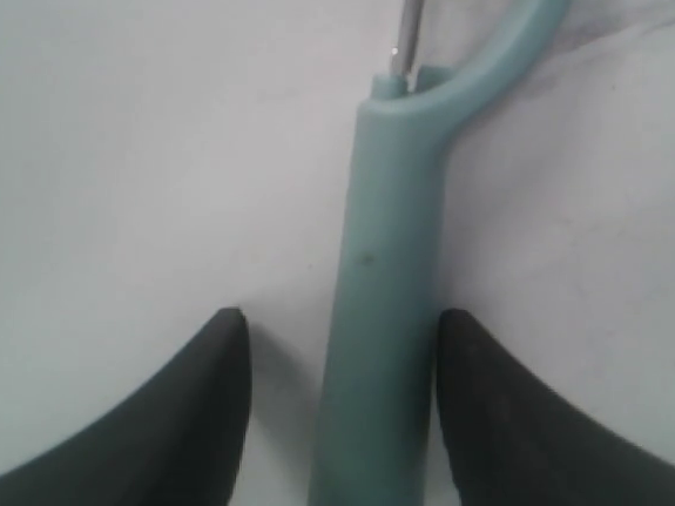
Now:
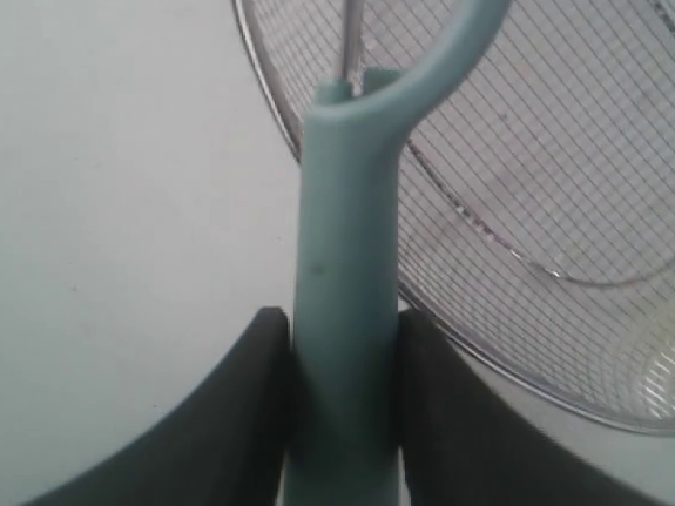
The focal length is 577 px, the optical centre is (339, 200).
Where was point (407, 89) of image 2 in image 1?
moved
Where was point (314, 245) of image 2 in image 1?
moved
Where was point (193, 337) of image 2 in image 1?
out of view
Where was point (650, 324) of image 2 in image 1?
out of view
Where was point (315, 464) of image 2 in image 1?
moved
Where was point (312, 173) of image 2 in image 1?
moved
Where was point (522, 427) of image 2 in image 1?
on the gripper
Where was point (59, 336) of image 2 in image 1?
out of view
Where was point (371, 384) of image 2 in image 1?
moved
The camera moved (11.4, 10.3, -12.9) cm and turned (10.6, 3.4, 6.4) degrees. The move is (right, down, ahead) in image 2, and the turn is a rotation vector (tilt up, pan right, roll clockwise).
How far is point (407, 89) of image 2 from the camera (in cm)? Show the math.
Match in image 1: it moved, so can't triangulate
Depth by eye ≈ 9.9 cm
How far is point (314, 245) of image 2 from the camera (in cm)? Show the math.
Match in image 1: it moved, so can't triangulate
Depth by eye ≈ 10.3 cm
